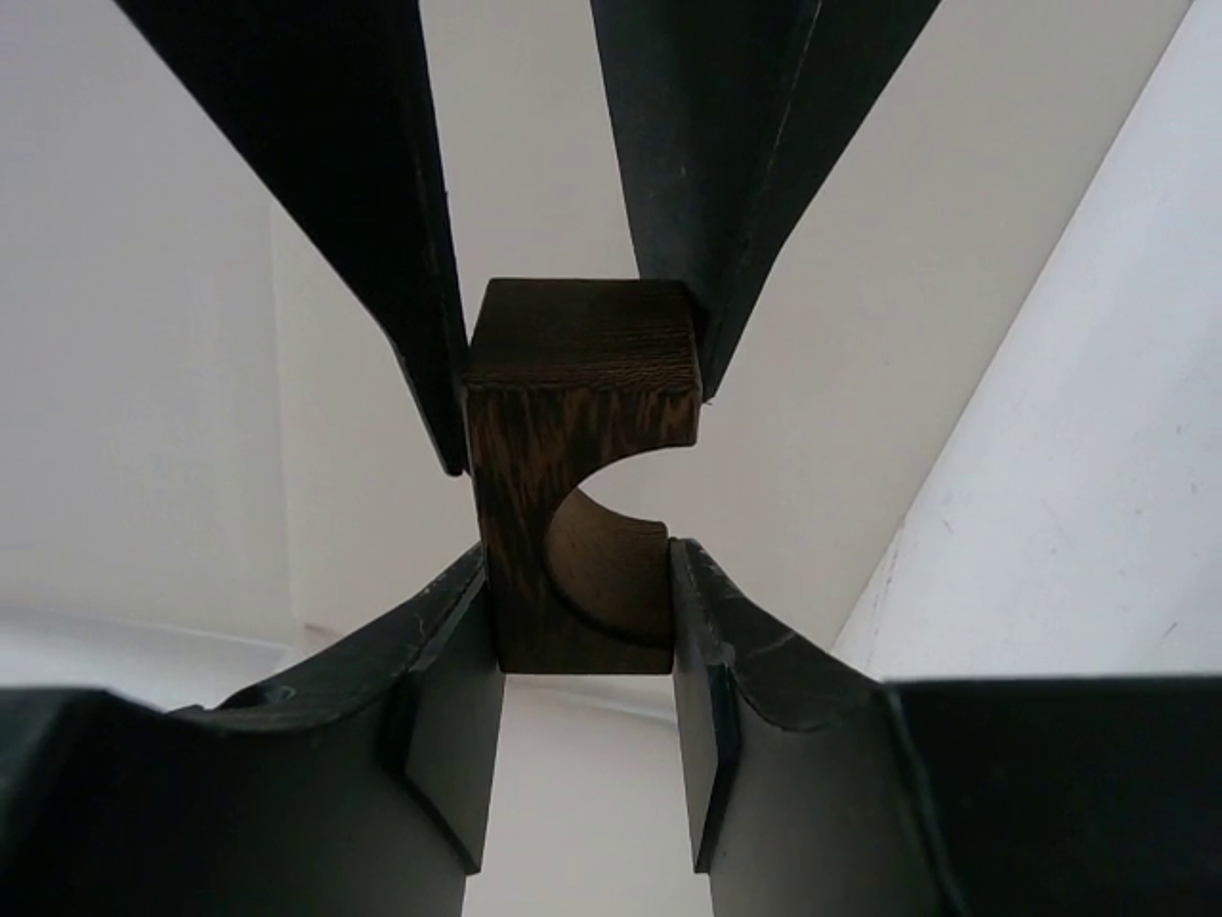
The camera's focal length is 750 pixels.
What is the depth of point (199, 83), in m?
0.064
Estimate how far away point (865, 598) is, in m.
0.687
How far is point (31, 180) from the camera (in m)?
0.536
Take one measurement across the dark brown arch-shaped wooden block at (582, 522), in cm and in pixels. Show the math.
True span ≈ 6.4 cm
Endpoints: (582, 281), (582, 673)
Span in the image = 673 - 281 = 392 px
